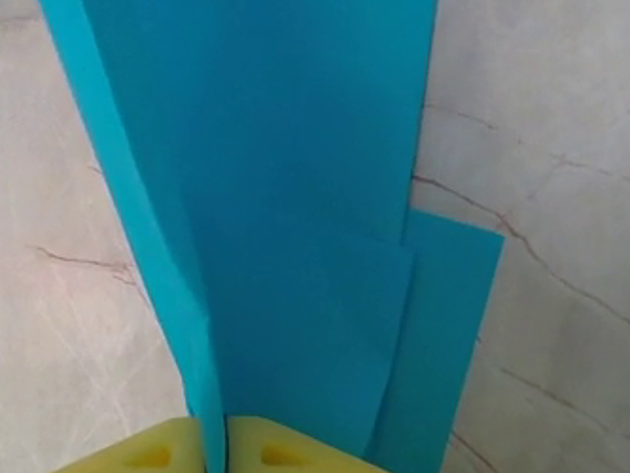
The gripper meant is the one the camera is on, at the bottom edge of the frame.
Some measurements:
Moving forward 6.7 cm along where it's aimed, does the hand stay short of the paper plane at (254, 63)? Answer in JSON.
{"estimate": false}
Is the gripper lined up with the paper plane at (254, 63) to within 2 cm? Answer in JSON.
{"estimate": false}
